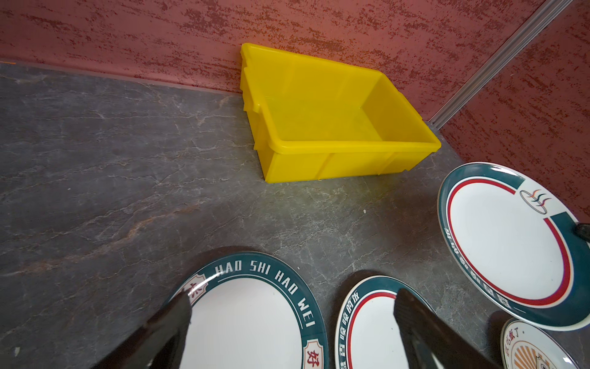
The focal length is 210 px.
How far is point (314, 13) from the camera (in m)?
0.390
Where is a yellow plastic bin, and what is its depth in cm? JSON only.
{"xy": [335, 121], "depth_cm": 50.1}
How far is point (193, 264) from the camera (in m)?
0.249
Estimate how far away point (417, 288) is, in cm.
33.2
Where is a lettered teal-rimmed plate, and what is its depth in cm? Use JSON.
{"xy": [249, 319], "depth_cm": 23.3}
